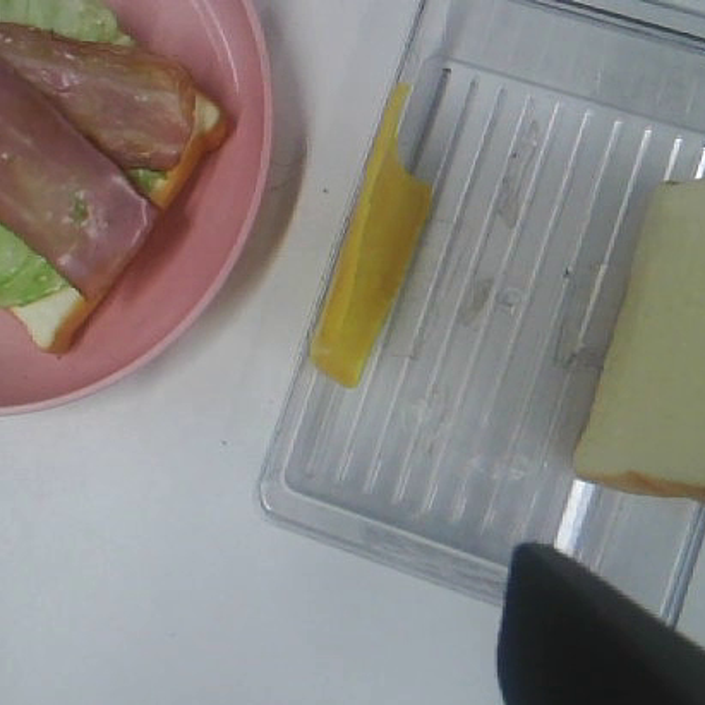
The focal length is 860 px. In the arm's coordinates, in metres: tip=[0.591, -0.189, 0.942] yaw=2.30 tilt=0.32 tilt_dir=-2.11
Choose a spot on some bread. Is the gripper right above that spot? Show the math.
Bread: at (685, 421)
Going straight down, the gripper lands at: (273, 431)
Offset right in the image ≈ 0.120 m
Offset up in the image ≈ 0.012 m
Image right, in the arm's axes = (cos(yaw), sin(yaw)) = (cos(2.30), sin(2.30)) = (-0.666, 0.746)
Image up, in the arm's axes = (-sin(yaw), cos(yaw)) = (-0.746, -0.666)
Move = offset right × image right + offset up × image up = 0.120 × (-0.666, 0.746) + 0.012 × (-0.746, -0.666) = (-0.089, 0.082) m
New position = tip + move = (0.591, -0.189) + (-0.089, 0.082) = (0.502, -0.107) m
Distance to move = √((-0.089)² + 0.082²) = 0.121 m
Lined up (within 0.02 m)? 0.121 ≥ 0.02, so no
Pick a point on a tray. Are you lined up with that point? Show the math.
Tray: at (551, 110)
Going straight down, the gripper lands at: (273, 431)
Offset right in the image ≈ 0.101 m
Offset up in the image ≈ 0.119 m
Image right, in the arm's axes = (cos(yaw), sin(yaw)) = (cos(2.30), sin(2.30)) = (-0.666, 0.746)
Image up, in the arm's axes = (-sin(yaw), cos(yaw)) = (-0.746, -0.666)
Move = offset right × image right + offset up × image up = 0.101 × (-0.666, 0.746) + 0.119 × (-0.746, -0.666) = (-0.156, -0.004) m
New position = tip + move = (0.591, -0.189) + (-0.156, -0.004) = (0.435, -0.193) m
Distance to move = √((-0.156)² + (-0.004)²) = 0.156 m
Lined up (within 0.02 m)? 0.156 ≥ 0.02, so no
